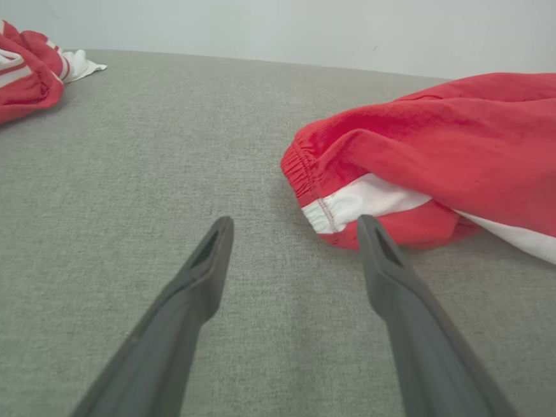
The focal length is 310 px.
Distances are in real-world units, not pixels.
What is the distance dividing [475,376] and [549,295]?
0.195 metres

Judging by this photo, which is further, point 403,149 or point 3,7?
point 3,7

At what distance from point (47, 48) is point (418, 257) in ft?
1.318

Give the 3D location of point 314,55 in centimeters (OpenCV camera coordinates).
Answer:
(7.4, -30.7, 62.5)

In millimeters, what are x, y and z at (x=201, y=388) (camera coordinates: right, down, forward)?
(-35, 83, 141)

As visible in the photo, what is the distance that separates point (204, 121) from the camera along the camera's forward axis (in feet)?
0.907

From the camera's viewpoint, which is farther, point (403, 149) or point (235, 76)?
point (235, 76)

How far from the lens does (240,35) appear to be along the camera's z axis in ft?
1.964

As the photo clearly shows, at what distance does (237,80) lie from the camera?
35.7cm

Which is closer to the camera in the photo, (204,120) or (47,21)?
(204,120)

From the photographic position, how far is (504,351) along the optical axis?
0.534 ft

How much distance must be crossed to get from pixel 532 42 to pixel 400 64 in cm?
28.2

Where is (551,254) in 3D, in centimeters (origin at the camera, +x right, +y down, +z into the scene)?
(17.9, 3.0, 18.9)

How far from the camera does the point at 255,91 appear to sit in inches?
13.10

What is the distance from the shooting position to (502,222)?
17.9 cm

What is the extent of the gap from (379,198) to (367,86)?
0.842 ft

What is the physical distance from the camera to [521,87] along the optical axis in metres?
0.240

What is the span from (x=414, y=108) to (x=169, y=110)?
8.25 inches

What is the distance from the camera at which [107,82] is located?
1.100 ft

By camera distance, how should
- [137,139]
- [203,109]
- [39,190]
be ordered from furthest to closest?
1. [203,109]
2. [137,139]
3. [39,190]

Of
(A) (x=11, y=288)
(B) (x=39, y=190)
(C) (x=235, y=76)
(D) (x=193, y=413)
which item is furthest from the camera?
(C) (x=235, y=76)

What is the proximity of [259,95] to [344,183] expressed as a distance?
191 millimetres

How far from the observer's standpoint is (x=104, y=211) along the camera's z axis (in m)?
0.199
